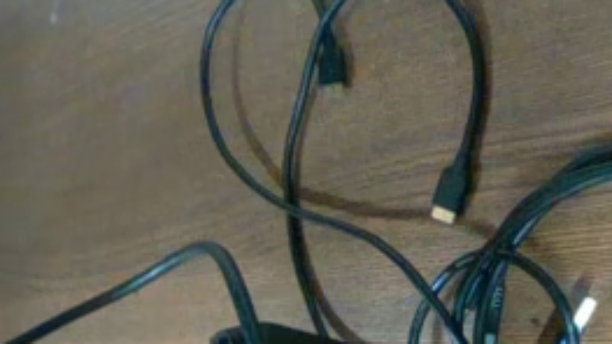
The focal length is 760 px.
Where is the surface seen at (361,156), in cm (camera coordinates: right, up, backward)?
(3.3, 0.8, -43.9)

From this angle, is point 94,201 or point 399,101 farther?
point 94,201

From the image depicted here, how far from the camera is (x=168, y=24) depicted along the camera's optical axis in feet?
2.004

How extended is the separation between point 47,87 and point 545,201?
0.553 metres

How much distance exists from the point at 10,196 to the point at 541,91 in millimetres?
597

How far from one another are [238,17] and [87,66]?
21.0 cm

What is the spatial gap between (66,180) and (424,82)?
0.410m

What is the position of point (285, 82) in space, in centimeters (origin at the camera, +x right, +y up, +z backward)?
(-1.0, 5.6, -49.8)

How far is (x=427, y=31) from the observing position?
1.348 ft

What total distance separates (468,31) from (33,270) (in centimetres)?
51.4

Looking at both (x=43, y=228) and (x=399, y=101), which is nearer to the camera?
(x=399, y=101)

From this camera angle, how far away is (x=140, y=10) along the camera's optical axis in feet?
2.109

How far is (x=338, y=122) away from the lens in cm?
45.6

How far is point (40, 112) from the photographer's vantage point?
2.511ft

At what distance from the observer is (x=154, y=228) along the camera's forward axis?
60.0 cm

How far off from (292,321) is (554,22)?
239 millimetres

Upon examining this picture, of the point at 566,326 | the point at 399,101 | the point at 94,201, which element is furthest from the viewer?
the point at 94,201

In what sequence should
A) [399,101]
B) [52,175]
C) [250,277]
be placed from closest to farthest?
[399,101] < [250,277] < [52,175]

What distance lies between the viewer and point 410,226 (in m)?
0.405

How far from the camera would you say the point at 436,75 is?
40.2 cm

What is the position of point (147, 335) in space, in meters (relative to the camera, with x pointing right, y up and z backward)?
(-0.115, -0.124, -0.593)

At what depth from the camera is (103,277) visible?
651 millimetres

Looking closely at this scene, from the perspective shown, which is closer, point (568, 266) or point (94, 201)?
point (568, 266)
